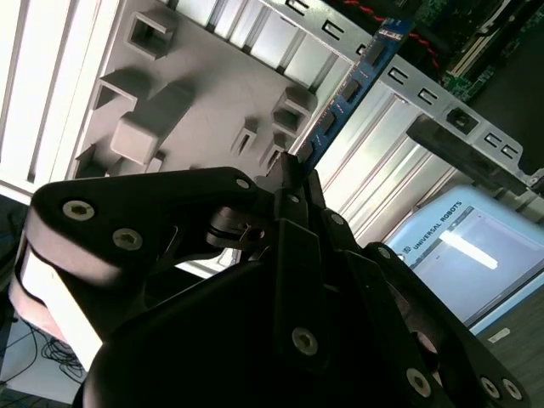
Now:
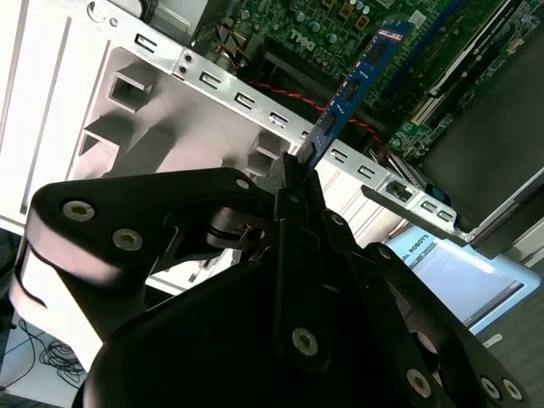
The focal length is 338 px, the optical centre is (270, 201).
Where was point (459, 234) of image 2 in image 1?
[521, 176]
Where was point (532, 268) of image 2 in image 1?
out of view
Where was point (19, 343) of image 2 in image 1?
[20, 337]
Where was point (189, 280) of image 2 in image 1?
hidden
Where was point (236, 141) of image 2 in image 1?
[261, 99]
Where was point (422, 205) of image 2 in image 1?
[486, 138]
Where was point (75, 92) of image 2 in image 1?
[89, 42]
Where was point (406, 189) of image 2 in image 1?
[470, 117]
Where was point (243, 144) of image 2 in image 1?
[268, 101]
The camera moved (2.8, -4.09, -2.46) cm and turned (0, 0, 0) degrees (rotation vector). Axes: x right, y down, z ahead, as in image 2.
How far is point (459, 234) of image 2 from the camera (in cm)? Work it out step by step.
In image 1: (521, 176)
Lens distortion: small
With the camera's turn undone = (521, 176) rotated by (0, 0, 0) degrees = (521, 176)
Parallax in x = 521 - 459 = 62 px
Pixels from centre = 521 - 270 = 251 px
Depth = (focal length * move right - pixels from centre * move ahead) / parallax = (338 * 2.8 - 251 * (-2.46)) / 62 = (946.4 - (-617.46)) / 62 = 1563.86 / 62 = 25.2 cm
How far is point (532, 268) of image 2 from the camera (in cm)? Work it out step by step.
In image 1: out of view, so can't triangulate
Estimated depth ~ 47.4 cm
